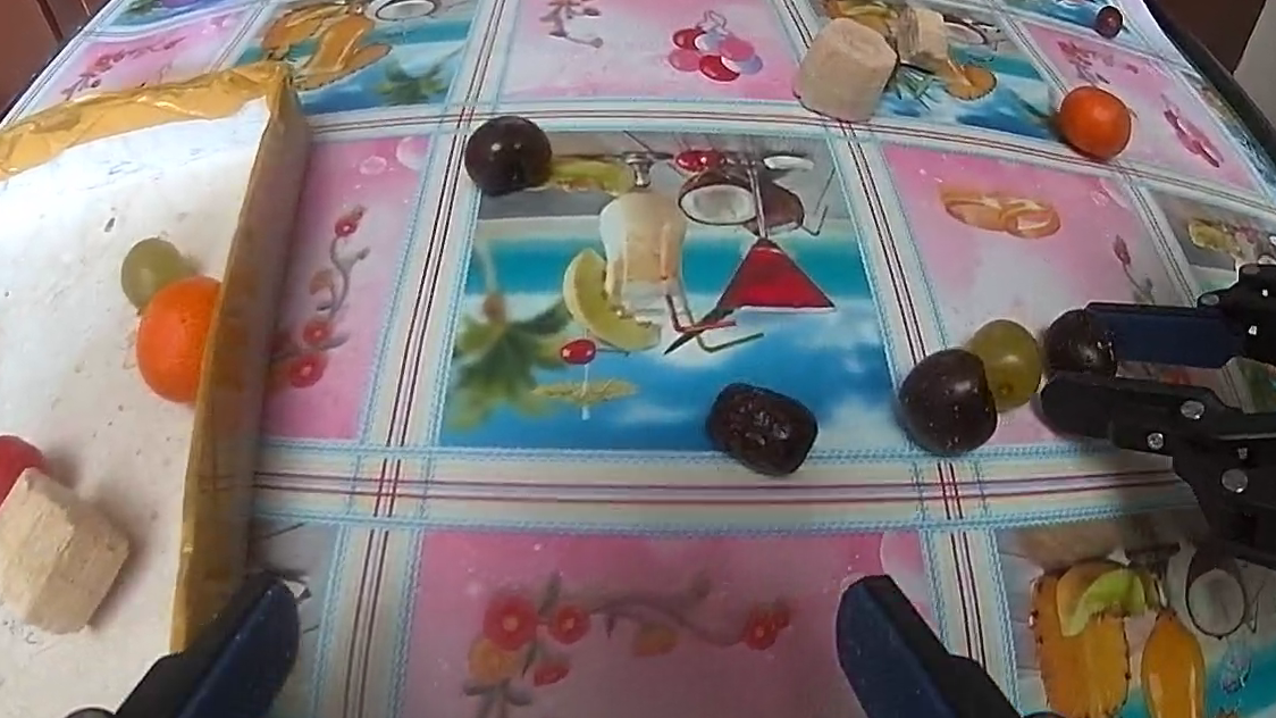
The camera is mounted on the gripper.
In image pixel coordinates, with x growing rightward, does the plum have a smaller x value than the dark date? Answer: yes
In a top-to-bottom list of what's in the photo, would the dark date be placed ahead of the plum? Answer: no
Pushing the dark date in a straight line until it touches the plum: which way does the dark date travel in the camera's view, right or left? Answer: left
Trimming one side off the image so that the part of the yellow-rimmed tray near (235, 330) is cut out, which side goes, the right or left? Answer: left
